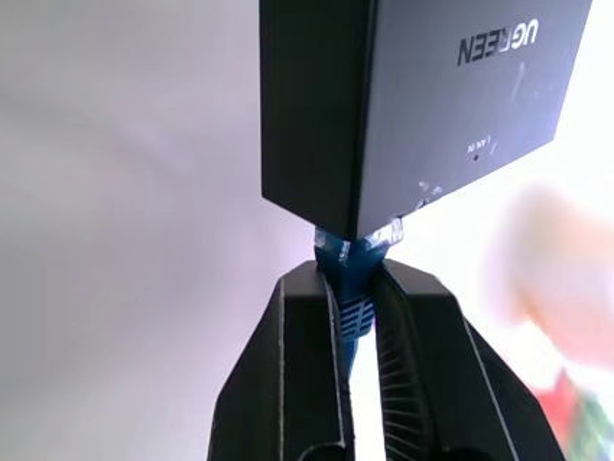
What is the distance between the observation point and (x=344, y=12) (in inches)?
2.43

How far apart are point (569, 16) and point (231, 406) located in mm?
77

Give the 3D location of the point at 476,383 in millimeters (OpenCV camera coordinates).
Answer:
(19, 18, 68)

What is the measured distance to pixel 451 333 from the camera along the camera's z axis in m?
0.073

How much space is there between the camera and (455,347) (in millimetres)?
71

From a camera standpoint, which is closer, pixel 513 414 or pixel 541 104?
pixel 513 414

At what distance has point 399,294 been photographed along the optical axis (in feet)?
0.261

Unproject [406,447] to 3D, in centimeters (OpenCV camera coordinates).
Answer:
(1.2, 2.6, 7.0)

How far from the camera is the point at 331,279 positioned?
88 millimetres

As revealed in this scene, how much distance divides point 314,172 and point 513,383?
3.6cm

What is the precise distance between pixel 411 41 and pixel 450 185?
28 millimetres

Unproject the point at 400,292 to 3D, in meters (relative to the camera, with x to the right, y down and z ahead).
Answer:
(0.013, 0.008, 0.079)

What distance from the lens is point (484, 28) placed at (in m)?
0.076

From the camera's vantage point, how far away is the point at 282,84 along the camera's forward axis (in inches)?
2.88

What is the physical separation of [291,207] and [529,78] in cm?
4.2

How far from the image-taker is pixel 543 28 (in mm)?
88

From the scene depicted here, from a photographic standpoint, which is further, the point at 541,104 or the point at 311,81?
the point at 541,104

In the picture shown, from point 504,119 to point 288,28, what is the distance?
0.131 feet

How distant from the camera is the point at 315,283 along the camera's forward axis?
0.083 m

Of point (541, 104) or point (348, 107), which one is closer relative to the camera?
point (348, 107)
